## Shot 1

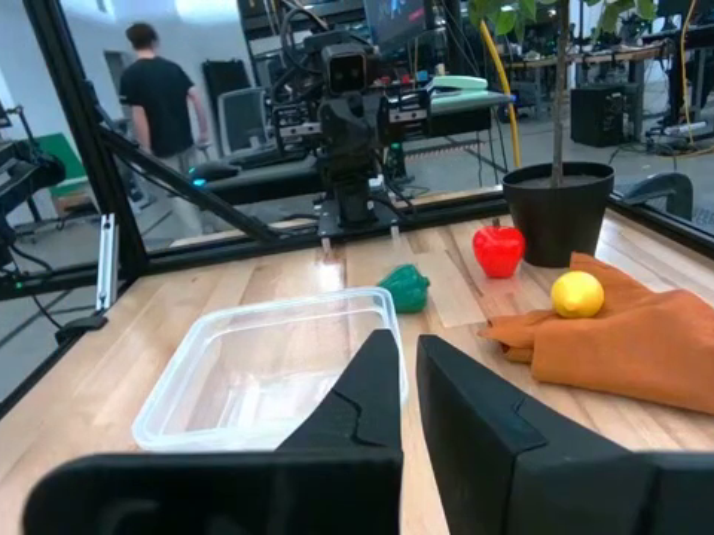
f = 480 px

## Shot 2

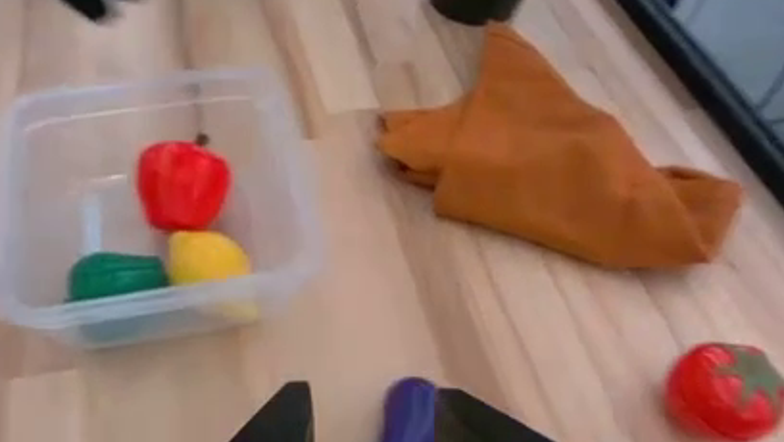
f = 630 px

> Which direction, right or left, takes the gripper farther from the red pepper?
right
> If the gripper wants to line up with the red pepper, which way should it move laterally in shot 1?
right
